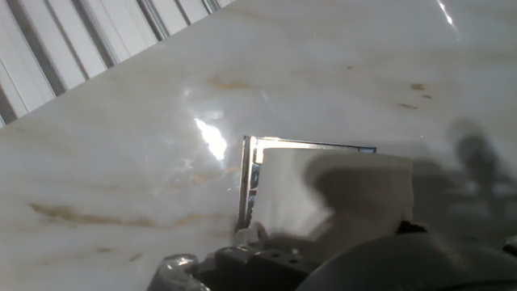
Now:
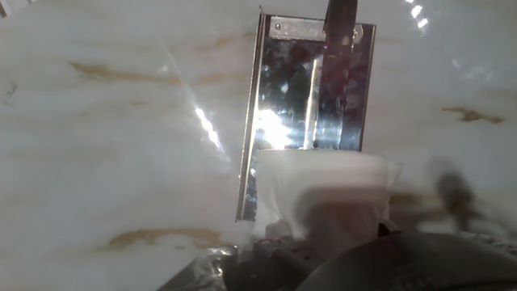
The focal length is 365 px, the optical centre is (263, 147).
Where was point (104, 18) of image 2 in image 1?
[67, 155]
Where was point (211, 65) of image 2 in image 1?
[186, 205]
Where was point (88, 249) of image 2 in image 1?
out of view
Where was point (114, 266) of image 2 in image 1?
out of view
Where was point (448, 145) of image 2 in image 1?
out of view
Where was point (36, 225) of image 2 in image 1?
out of view
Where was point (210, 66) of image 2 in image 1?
[185, 207]
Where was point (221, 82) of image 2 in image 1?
[198, 225]
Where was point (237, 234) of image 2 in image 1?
out of view
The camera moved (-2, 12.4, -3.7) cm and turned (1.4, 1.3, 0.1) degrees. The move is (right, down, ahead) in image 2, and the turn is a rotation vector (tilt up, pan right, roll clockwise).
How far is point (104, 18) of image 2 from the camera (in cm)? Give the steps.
Match in image 1: (67, 155)
Lens distortion: small
With the camera's turn undone = (67, 155) rotated by (-1.4, -1.3, -0.1) degrees = (56, 164)
Shift in y = 164 - 18 = 146 px
Pixels from centre = 164 - 147 = 17 px
Depth = (focal length · move down - pixels from centre · move ahead) / shift = (365 · 12.4 - 17 · (-3.7)) / 146 = (4526 - (-62.9)) / 146 = 4588.9 / 146 = 31.4 cm
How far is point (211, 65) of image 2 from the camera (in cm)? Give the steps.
Match in image 1: (186, 205)
Lens distortion: small
With the camera's turn undone = (186, 205) rotated by (-1.4, -1.3, -0.1) degrees = (177, 215)
Shift in y = 215 - 65 = 150 px
Pixels from centre = 215 - 147 = 68 px
Depth = (focal length · move down - pixels from centre · move ahead) / shift = (365 · 12.4 - 68 · (-3.7)) / 150 = (4526 - (-251.6)) / 150 = 4777.6 / 150 = 31.9 cm
